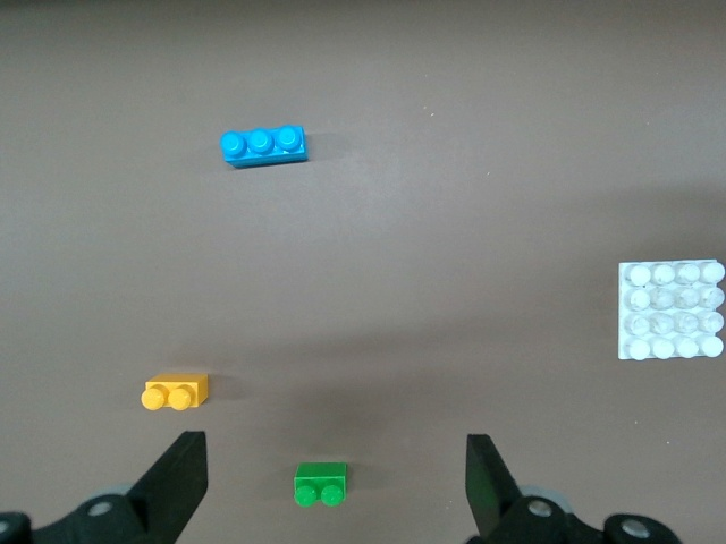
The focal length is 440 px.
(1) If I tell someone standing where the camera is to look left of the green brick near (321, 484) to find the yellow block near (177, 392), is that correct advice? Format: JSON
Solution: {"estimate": "yes"}
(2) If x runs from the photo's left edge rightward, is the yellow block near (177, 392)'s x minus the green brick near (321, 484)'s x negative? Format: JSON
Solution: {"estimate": "yes"}
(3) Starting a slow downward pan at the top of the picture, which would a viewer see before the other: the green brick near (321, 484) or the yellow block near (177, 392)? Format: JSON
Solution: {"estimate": "the yellow block"}
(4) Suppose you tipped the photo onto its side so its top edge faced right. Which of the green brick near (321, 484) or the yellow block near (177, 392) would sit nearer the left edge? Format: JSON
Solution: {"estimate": "the green brick"}
